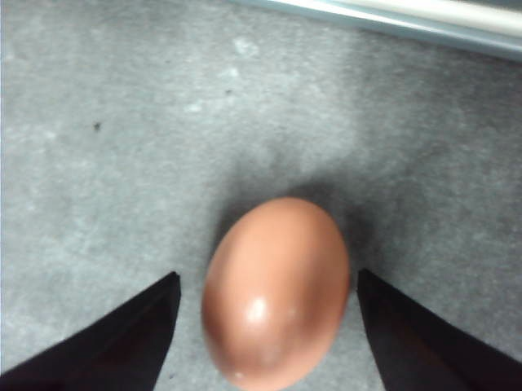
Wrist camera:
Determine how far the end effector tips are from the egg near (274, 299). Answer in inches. roughly 0.9 inches
